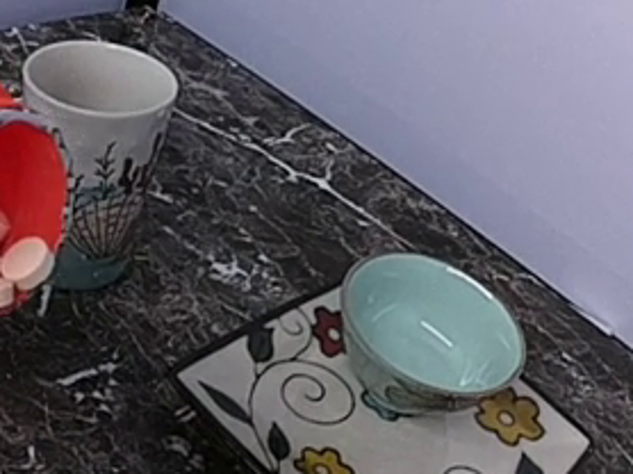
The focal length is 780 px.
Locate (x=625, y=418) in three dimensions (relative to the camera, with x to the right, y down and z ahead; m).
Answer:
(0.237, 0.137, 0.554)

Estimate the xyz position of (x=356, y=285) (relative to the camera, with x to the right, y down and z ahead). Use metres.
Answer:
(0.024, 0.030, 0.471)

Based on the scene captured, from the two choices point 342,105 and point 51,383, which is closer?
point 51,383

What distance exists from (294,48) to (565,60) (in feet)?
0.99

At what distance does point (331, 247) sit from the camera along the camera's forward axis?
2.009ft

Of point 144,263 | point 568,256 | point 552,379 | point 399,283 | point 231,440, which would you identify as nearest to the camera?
point 231,440

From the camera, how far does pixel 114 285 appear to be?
50.3cm

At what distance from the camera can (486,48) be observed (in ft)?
2.21

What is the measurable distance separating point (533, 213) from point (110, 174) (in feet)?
1.33

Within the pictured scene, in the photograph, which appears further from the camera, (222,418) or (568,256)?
(568,256)

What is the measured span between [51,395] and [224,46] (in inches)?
21.91

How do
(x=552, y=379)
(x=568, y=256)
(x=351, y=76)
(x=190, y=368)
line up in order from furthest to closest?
1. (x=351, y=76)
2. (x=568, y=256)
3. (x=552, y=379)
4. (x=190, y=368)

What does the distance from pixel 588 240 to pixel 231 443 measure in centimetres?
39.1

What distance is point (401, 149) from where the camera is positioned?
76.1 cm

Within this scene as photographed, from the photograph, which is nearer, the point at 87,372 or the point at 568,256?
the point at 87,372

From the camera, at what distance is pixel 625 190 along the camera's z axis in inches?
24.61

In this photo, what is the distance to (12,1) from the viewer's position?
2.603 feet

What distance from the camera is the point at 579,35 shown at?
0.61 meters

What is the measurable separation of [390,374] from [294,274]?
17.1 cm

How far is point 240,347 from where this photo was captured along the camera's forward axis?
1.552ft

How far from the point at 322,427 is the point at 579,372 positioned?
0.24m

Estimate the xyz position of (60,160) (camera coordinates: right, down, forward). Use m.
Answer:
(-0.051, -0.016, 0.149)

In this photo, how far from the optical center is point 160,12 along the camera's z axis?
880 millimetres
